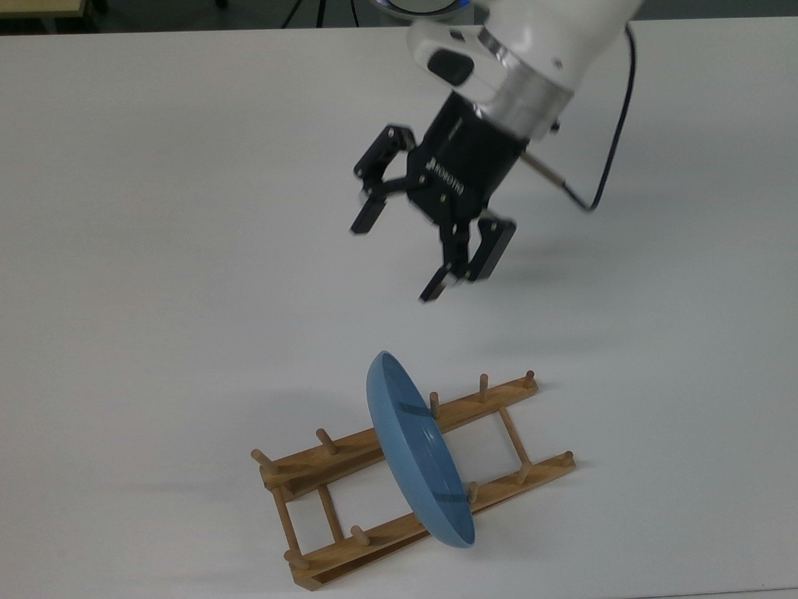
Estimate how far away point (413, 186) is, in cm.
61.5
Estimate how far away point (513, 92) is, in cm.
54.2
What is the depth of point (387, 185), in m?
0.629
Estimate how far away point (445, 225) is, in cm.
60.8
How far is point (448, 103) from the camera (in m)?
0.578
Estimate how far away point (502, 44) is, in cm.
53.5
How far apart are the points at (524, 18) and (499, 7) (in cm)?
2.8
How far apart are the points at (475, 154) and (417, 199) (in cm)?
7.7
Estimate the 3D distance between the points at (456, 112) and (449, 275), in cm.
13.6
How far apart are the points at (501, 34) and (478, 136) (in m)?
0.076
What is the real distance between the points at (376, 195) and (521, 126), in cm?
15.3
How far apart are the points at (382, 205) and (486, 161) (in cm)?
13.0
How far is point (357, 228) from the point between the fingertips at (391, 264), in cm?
4.4
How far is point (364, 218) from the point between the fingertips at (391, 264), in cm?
4.8
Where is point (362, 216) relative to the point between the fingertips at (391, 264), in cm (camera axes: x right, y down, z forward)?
-2.5, -4.2, -0.6
